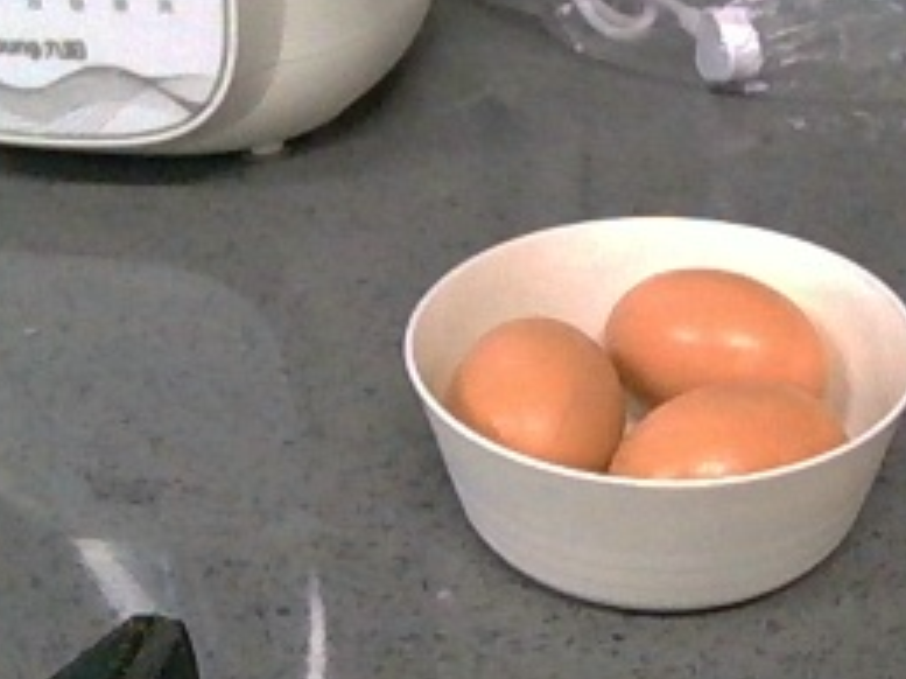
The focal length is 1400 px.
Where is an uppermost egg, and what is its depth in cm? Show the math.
Position in the image: (694, 327)
Edges: (607, 341), (816, 328)
Span in pixels = sqrt((816 - 607)**2 + (341 - 328)**2) = 209 px
True span ~ 5.2 cm
Distance from the camera = focal length * true span / span in pixels = 1400 * 5.2 / 209 = 34.8 cm
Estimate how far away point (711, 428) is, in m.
0.293
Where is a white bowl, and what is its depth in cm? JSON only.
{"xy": [631, 544], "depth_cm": 28.7}
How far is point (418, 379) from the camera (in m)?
0.304
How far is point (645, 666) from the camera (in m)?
0.296
